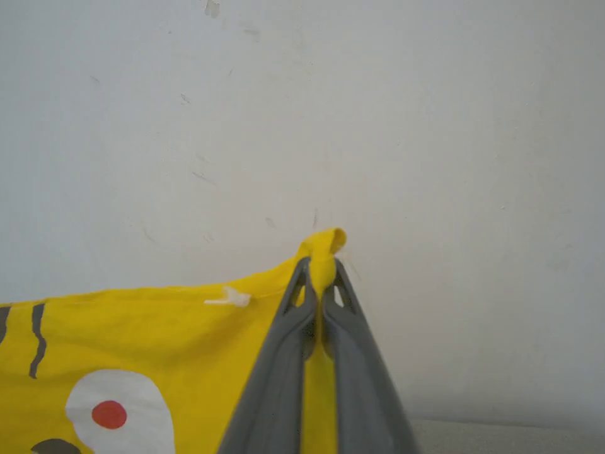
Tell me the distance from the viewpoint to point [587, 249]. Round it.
It's about 13in away.
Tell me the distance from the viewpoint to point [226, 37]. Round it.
It's about 14in away.
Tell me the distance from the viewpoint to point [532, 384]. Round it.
It's about 17in away.
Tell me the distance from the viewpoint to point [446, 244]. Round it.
It's about 15in away.
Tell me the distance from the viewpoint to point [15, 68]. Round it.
It's about 17in away.
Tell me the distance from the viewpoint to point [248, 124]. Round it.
It's about 15in away.
